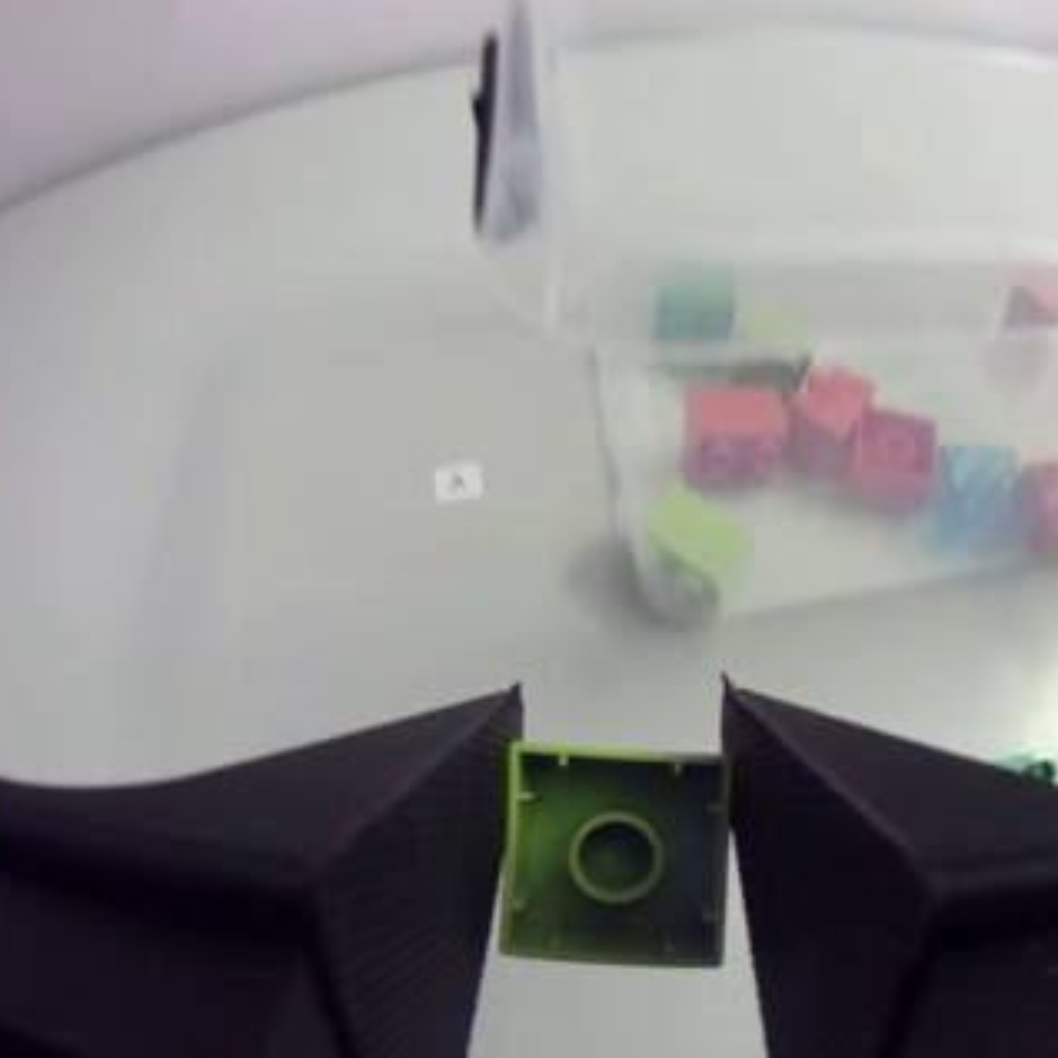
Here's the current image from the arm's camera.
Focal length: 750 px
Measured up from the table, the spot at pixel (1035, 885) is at 19 cm.
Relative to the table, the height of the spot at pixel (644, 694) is 0 cm.
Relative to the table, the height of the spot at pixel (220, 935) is 19 cm.
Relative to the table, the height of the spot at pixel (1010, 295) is 17 cm.
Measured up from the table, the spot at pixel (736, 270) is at 17 cm.
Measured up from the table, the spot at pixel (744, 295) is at 17 cm.
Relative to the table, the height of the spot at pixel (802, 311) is 17 cm.
